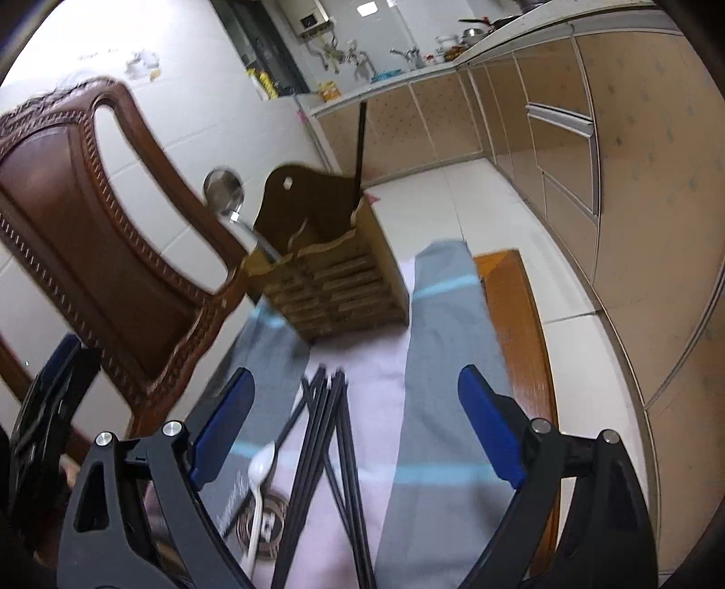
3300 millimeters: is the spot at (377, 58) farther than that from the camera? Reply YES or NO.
NO
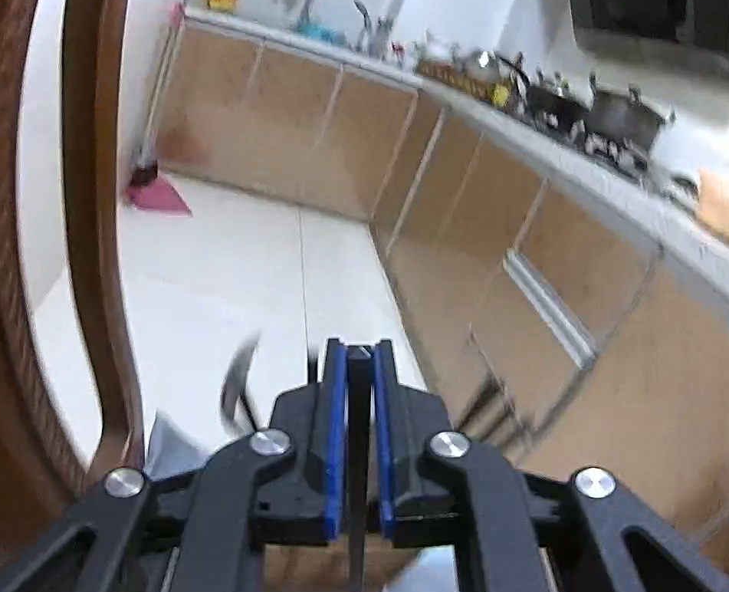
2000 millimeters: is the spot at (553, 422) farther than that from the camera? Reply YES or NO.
NO
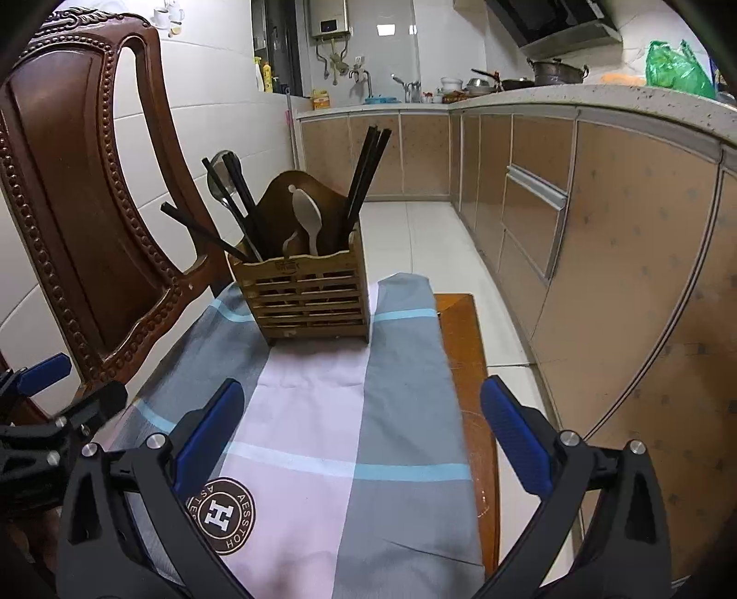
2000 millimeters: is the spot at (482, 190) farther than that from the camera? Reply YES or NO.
NO
